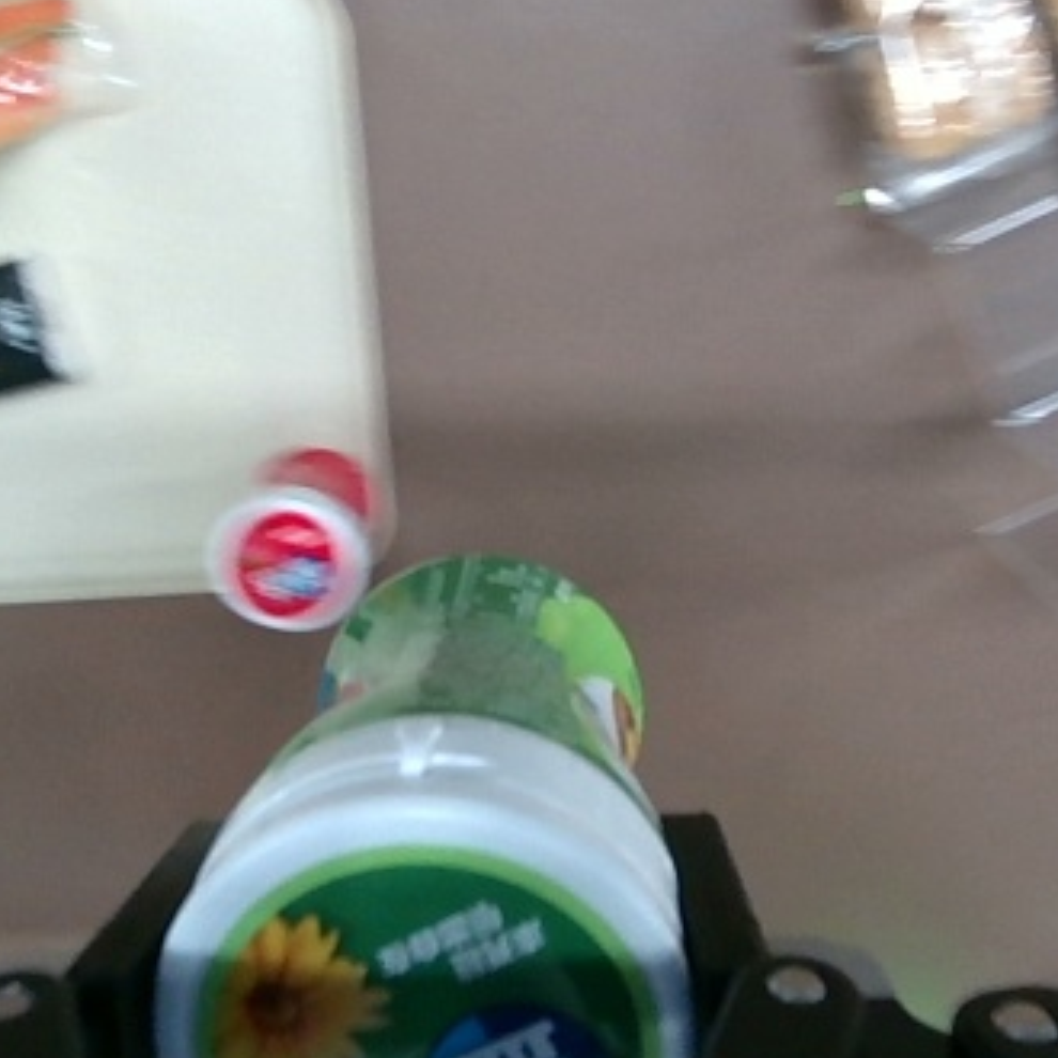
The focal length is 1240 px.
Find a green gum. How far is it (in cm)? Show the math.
Location: (424, 937)
Endpoints: (197, 881), (678, 881)
Size in pixels = 678 − 197 = 481 px
Real size ≈ 4.7 cm
Distance from the camera = focal length × real size / size in pixels = 1240 × 4.7 / 481 = 12.1 cm
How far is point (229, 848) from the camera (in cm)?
12.0
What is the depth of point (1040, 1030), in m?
0.097
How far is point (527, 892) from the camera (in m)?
0.114
